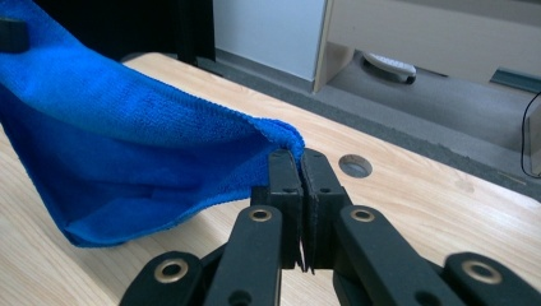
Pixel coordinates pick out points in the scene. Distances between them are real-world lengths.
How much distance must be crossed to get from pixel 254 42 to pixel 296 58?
1.041 feet

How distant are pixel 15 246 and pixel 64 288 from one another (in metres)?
0.09

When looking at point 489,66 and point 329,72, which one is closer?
point 489,66

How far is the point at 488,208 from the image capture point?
367 mm

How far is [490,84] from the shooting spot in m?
1.17

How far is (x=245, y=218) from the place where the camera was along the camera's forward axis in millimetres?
69

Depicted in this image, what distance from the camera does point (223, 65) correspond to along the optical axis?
75.69 inches

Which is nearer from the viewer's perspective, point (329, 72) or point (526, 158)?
point (526, 158)

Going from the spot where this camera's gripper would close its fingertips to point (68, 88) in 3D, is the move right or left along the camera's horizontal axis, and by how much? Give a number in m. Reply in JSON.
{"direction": "left", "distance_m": 0.133}

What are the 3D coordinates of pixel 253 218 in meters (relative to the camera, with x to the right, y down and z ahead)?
(-0.004, 0.016, 0.070)

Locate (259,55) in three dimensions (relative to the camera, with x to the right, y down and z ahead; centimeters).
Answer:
(-6.2, -63.6, 178.9)

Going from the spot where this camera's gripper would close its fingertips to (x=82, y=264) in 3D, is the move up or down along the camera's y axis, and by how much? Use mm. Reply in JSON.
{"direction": "down", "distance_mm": 109}

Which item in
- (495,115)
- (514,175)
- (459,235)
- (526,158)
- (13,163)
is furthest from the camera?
(495,115)

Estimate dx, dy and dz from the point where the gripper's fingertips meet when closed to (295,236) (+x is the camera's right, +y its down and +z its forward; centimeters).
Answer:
(-0.2, 1.5, -3.4)

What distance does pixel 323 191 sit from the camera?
0.08 m

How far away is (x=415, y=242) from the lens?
32.5 centimetres

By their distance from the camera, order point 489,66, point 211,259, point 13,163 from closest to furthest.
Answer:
1. point 211,259
2. point 13,163
3. point 489,66

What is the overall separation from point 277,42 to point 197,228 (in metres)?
1.54

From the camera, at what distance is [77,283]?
0.28 meters

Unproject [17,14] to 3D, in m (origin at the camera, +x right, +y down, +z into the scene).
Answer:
(-0.185, -0.102, 0.203)

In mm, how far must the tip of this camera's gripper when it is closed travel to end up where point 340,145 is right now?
349

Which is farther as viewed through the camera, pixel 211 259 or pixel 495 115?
pixel 495 115

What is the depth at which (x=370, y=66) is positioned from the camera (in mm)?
1964

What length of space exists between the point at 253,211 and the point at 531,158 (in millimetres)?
1734

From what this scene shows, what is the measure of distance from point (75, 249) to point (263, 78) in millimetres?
1628

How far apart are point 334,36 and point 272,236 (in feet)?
5.17

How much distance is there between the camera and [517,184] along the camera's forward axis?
1190mm
